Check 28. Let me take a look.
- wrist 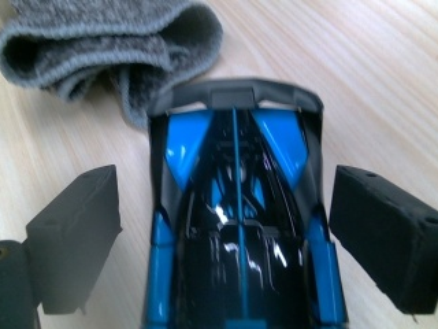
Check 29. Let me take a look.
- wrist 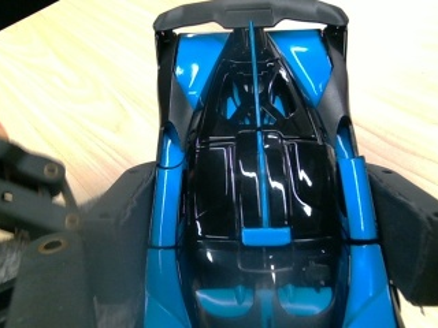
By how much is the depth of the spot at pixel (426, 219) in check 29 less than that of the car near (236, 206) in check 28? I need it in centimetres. 3.6 cm
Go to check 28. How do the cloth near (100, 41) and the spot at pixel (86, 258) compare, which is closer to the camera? the spot at pixel (86, 258)
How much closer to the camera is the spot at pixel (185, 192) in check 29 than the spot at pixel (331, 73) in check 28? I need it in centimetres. 8.2 cm
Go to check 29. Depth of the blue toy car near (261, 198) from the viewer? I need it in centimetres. 7.9 cm
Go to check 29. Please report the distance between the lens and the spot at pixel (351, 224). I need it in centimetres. 7.6 cm
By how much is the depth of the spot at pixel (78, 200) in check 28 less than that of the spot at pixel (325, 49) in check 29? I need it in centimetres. 2.1 cm
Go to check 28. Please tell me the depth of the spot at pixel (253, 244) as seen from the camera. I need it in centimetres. 9.1 cm
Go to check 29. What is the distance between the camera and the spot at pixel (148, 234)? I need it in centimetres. 8.0 cm
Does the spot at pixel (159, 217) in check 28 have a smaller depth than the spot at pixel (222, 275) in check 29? no
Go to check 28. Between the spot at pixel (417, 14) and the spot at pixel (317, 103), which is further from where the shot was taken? the spot at pixel (417, 14)
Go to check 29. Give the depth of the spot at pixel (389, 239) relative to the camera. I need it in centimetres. 7.4 cm
